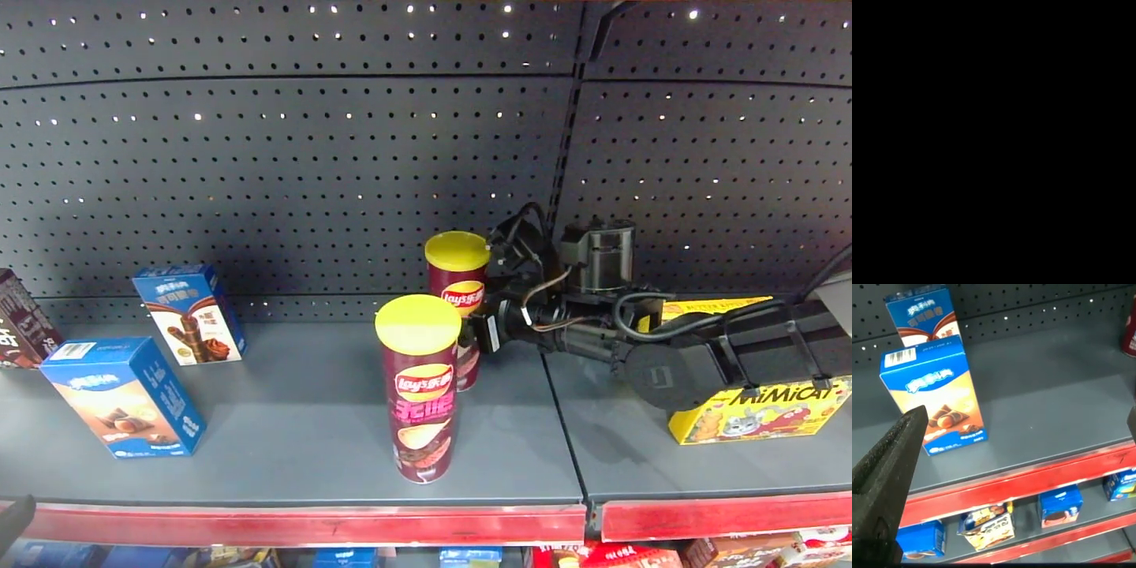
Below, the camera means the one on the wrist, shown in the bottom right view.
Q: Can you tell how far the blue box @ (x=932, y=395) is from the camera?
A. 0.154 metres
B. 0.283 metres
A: B.
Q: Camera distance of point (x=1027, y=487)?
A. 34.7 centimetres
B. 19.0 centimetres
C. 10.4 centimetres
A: A.
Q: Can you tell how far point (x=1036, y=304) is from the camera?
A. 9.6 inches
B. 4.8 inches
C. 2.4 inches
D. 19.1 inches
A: D.
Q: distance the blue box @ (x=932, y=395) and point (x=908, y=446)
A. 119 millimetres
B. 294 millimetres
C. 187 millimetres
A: C.
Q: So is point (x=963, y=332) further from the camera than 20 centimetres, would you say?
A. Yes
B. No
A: A.
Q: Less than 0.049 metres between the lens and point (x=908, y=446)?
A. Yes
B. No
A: B.
